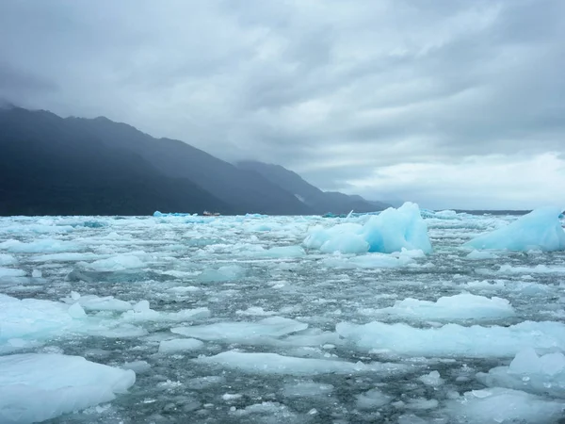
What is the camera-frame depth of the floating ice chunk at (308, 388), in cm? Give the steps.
Opposite edges: (282, 389), (333, 389)
Actual size across the line of sight: about 29.3 cm
Size in the image = 333 - 282 = 51 px
Focal length: about 440 px
Distance from the camera = focal length * actual size / size in the image = 440 * 29.3 / 51 = 252.8 cm
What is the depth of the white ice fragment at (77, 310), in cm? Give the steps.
Opposite edges: (67, 310), (85, 310)
Actual size across the line of sight: about 16.4 cm
Size in the image = 85 - 67 = 18 px
Distance from the camera = focal length * actual size / size in the image = 440 * 16.4 / 18 = 400.9 cm
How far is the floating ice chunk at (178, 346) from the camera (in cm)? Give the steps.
Opposite edges: (158, 348), (203, 343)
Actual size across the line of sight: about 35.2 cm
Size in the image = sqrt((203 - 158)^2 + (348 - 343)^2) = 45 px
Distance from the camera = focal length * actual size / size in the image = 440 * 35.2 / 45 = 344.2 cm
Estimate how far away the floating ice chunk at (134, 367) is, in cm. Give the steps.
Opposite edges: (123, 368), (149, 363)
Actual size across the line of sight: about 18.1 cm
Size in the image = sqrt((149 - 123)^2 + (368 - 363)^2) = 26 px
Distance from the camera = focal length * actual size / size in the image = 440 * 18.1 / 26 = 306.3 cm
